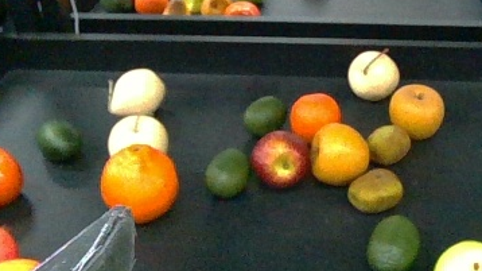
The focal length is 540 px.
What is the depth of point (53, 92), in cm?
99.1
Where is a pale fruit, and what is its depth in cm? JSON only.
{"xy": [138, 93], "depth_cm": 88.2}
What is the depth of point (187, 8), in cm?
139.8
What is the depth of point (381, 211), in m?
0.71
